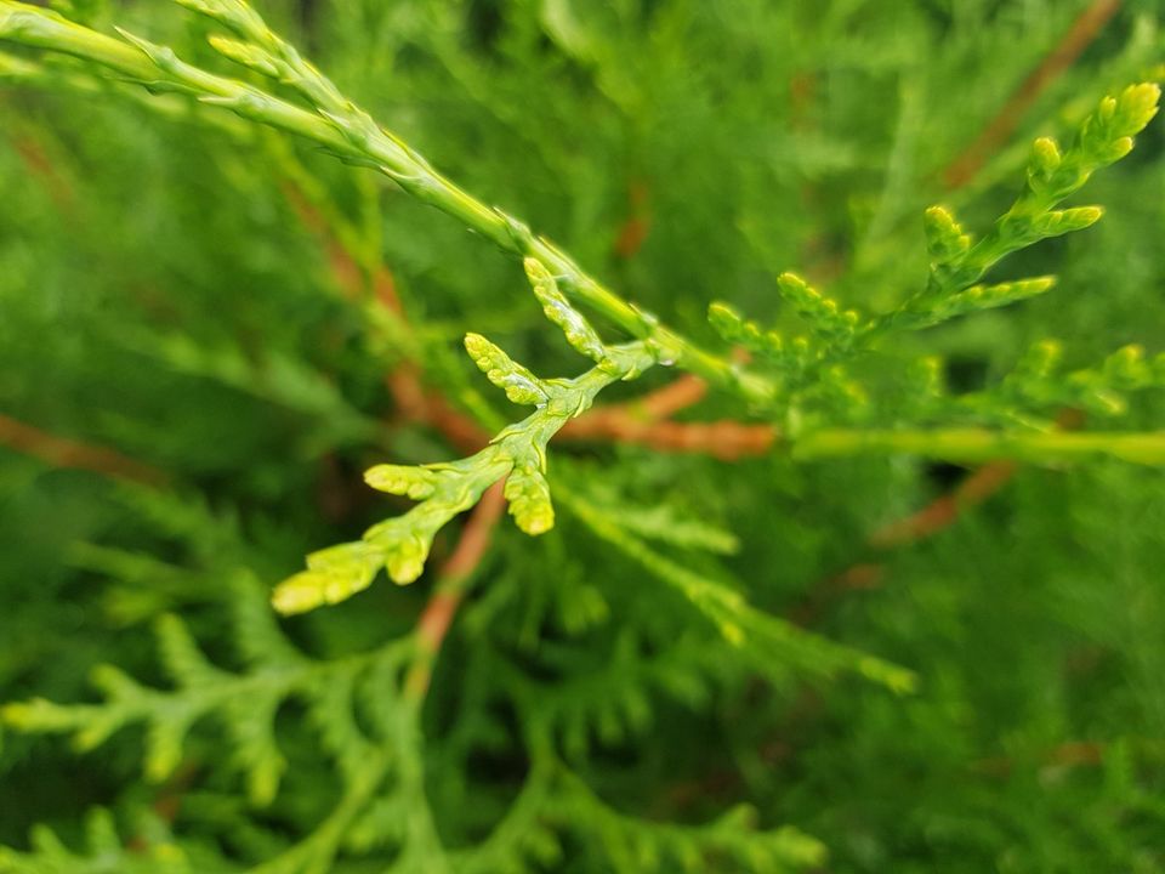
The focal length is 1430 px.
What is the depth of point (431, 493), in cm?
7.8
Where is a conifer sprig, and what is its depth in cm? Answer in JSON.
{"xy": [481, 466], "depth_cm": 8.0}
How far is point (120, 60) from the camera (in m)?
0.082
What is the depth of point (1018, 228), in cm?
8.3
